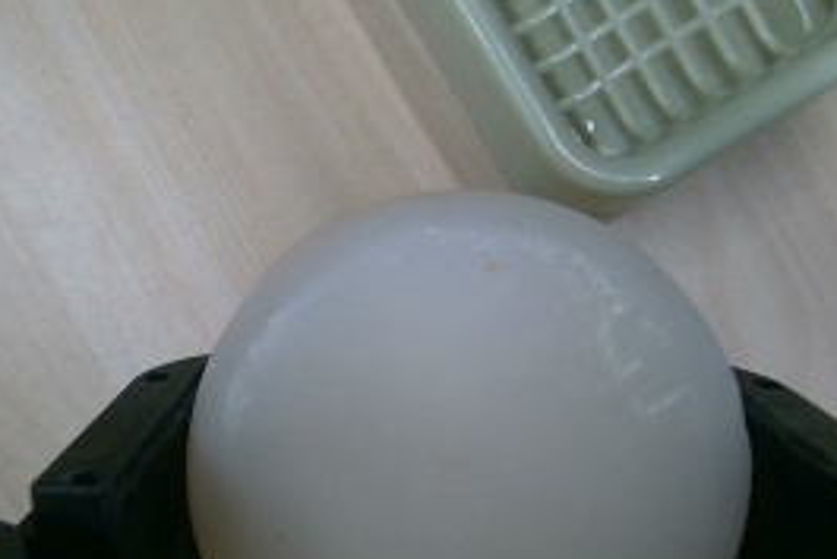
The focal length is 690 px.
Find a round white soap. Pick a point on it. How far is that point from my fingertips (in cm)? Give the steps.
Where the fingertips would meet: at (435, 387), depth ≈ 11.2 cm
Round white soap: at (469, 472), depth ≈ 7.1 cm
Forward = object depth - fingertip depth = 7.1 - 11.2 = -4.1 cm
Right of the fingertips ≈ 0.0 cm
Down from the fingertips ≈ 0.6 cm
Total distance = √(forward² + right² + down²) = √((-4.1)² + 0.0² + 0.6²) = 4.1 cm
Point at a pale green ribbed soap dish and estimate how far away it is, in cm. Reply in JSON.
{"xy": [620, 71], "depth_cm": 15.0}
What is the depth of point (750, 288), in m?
0.170
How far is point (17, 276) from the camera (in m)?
0.174
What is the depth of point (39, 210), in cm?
17.3
